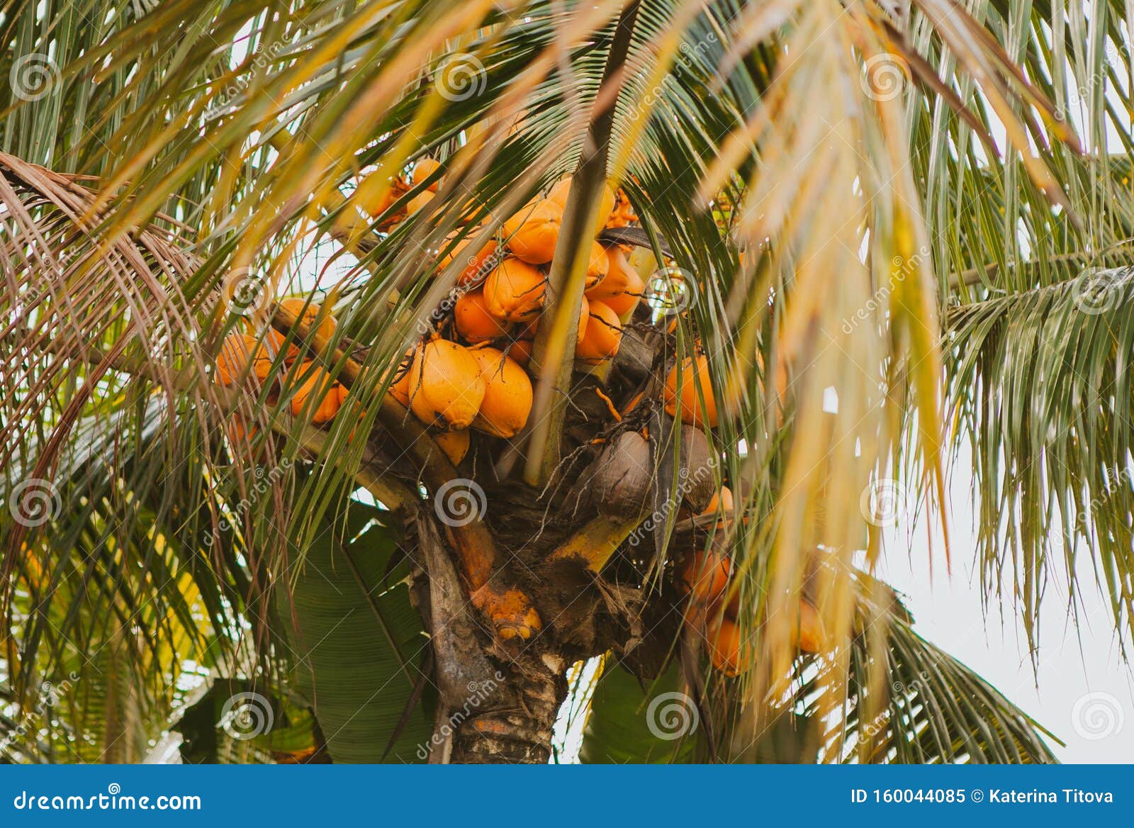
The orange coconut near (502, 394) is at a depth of 3.60 metres.
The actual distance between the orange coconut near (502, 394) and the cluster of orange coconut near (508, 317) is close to 0.18 metres.
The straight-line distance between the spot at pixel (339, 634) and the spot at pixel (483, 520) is 0.98 metres.
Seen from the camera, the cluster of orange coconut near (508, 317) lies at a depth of 3.56 metres.
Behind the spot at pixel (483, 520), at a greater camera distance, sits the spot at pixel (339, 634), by 0.77 metres.
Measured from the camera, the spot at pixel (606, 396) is 3.82 metres away.
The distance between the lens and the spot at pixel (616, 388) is 3.87 metres.
